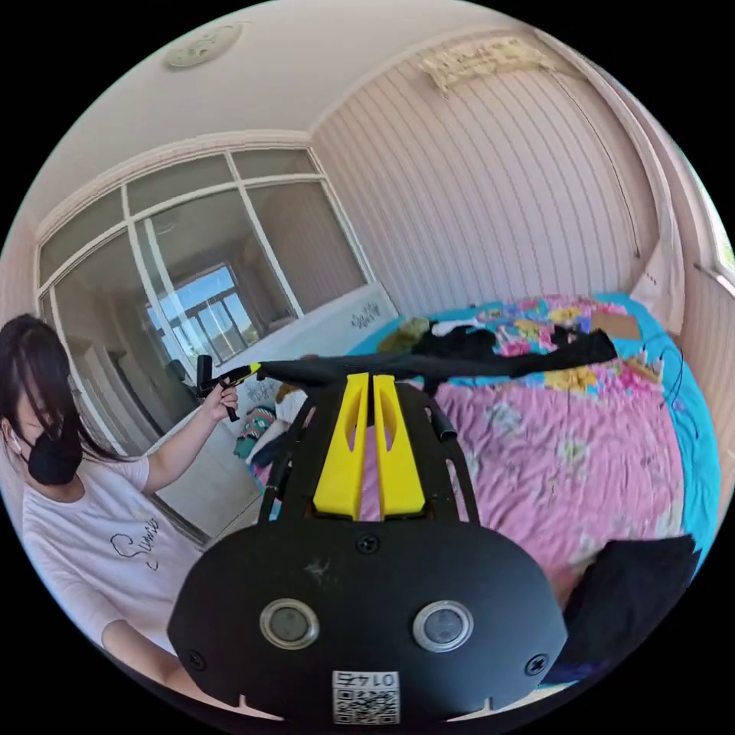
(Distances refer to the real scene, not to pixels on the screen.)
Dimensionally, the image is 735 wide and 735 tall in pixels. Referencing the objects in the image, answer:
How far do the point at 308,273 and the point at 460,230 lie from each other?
1.250 meters

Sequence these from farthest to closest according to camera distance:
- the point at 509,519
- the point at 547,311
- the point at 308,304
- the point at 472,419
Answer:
the point at 308,304, the point at 547,311, the point at 472,419, the point at 509,519

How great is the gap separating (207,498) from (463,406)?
173.4 cm

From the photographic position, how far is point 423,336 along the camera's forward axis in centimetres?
129.1

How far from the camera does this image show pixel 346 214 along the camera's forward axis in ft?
5.593

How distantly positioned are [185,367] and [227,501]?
100.7 cm

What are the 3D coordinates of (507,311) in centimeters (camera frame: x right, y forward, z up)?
(87.7, 116.1, 40.4)

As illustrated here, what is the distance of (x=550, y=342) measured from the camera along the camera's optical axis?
0.742 meters

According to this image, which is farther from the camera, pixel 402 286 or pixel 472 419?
pixel 402 286

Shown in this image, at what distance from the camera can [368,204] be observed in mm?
1524

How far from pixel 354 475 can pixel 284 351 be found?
142.7 centimetres

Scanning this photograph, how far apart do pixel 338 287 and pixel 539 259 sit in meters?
1.632

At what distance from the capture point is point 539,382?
0.615 meters

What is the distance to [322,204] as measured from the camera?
1623mm

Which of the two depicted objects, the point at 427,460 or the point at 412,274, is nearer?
the point at 427,460

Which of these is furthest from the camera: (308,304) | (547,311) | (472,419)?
(308,304)

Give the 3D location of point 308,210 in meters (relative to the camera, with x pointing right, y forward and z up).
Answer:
(-0.547, 1.547, 1.480)

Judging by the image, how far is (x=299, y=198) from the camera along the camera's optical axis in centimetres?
146.8

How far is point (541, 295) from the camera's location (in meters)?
1.143

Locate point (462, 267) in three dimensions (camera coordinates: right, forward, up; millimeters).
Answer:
(703, 1410, 813)

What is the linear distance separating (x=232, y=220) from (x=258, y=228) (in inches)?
8.68

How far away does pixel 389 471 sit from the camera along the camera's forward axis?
68 millimetres

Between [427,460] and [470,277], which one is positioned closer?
[427,460]
